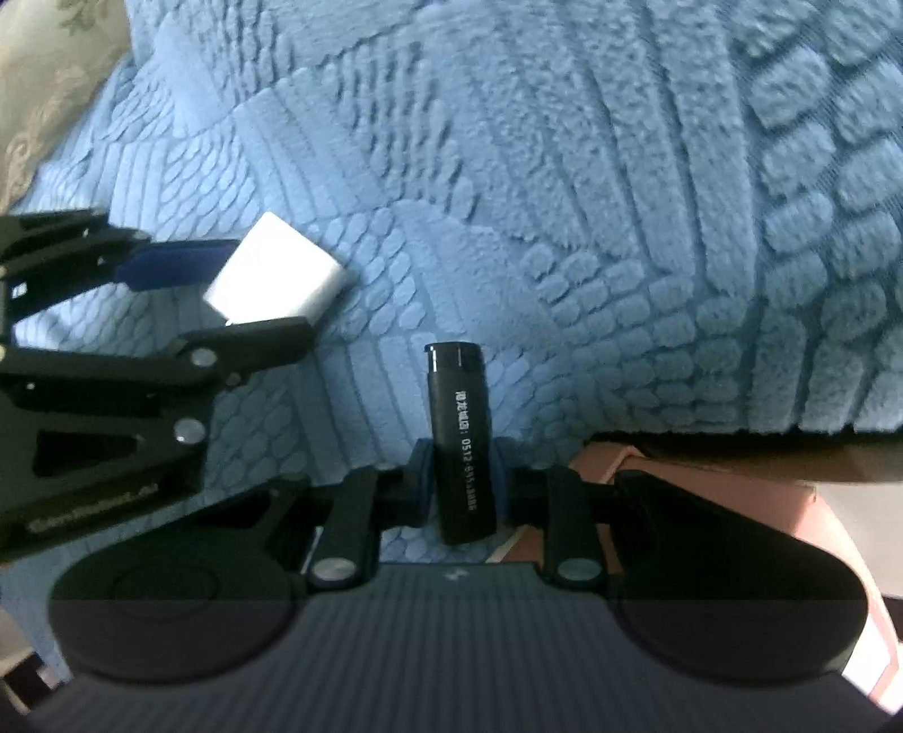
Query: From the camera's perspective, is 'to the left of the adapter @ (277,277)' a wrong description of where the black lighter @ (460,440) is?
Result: yes
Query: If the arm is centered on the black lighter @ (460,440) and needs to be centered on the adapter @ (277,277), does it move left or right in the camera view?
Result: left
